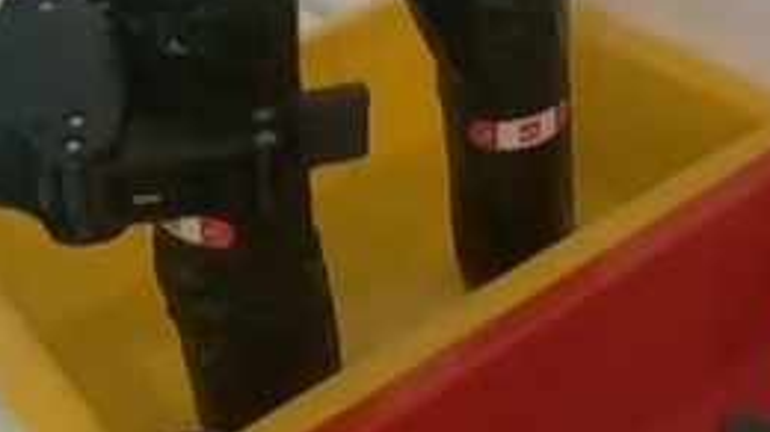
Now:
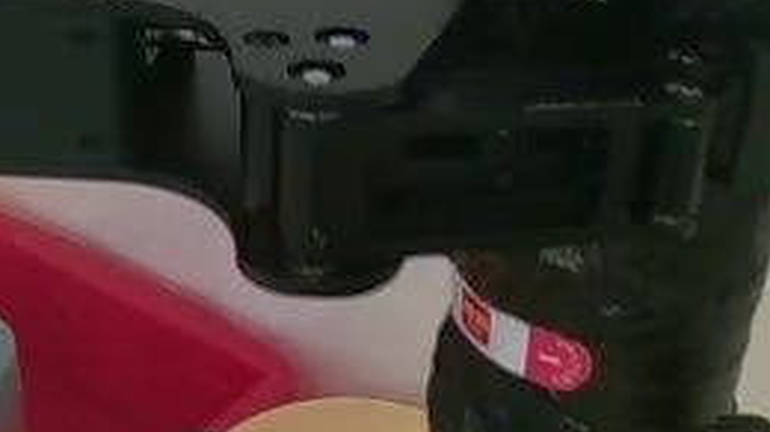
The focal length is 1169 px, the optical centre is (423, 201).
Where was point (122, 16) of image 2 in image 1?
moved
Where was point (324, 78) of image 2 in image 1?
moved
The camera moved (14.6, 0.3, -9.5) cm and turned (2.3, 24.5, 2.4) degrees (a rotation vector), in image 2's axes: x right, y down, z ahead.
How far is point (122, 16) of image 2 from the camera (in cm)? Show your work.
Same point in image 1: it moved, so can't triangulate
Estimated depth ≈ 13.6 cm
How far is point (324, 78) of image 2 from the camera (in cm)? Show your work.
Same point in image 1: it moved, so can't triangulate
Estimated depth ≈ 12.1 cm
